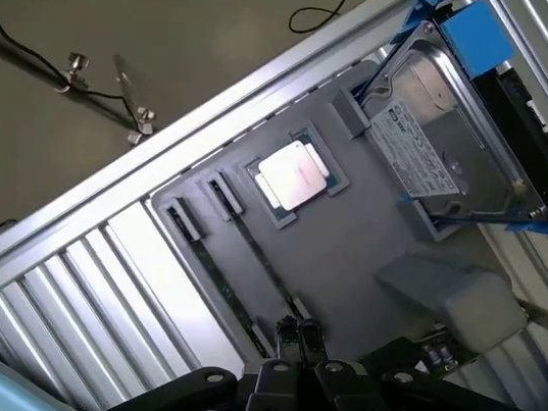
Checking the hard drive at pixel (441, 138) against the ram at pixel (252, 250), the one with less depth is the hard drive.
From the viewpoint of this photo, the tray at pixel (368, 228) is three hundred eleven millimetres away.
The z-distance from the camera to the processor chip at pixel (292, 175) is two hundred ninety-eight millimetres.
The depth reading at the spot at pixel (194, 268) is three hundred ten millimetres.
